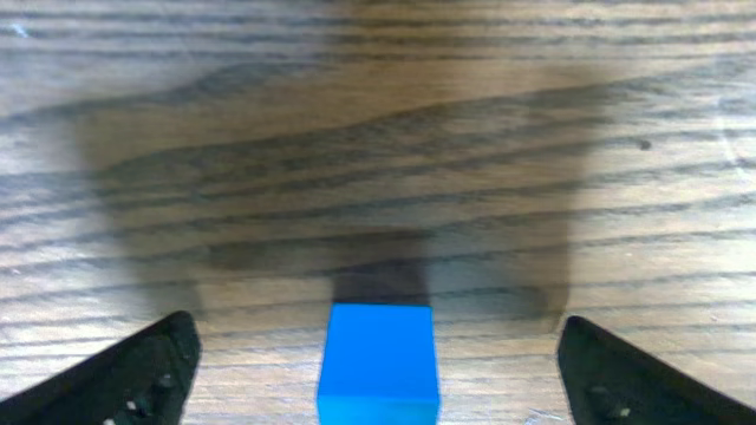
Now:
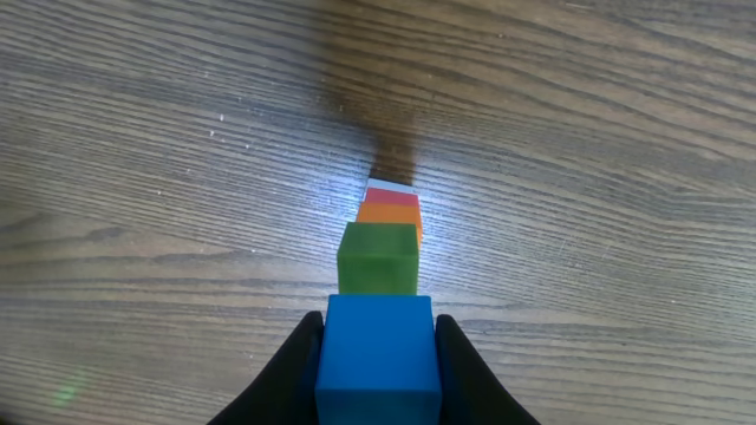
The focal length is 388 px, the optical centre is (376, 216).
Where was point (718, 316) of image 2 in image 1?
out of view
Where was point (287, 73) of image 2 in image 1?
out of view
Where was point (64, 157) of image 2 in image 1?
out of view
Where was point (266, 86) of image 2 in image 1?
out of view
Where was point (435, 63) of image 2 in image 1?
out of view
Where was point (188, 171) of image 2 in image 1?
out of view
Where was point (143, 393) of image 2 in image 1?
out of view
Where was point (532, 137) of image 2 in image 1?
out of view
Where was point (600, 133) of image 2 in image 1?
out of view
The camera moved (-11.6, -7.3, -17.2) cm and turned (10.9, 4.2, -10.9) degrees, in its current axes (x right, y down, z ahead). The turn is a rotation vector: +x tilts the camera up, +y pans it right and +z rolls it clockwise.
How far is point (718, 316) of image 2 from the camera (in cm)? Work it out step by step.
In image 1: out of view, so can't triangulate
Depth: about 24.0 cm
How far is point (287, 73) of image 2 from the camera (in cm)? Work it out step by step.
In image 1: out of view, so can't triangulate
Depth: about 20.0 cm
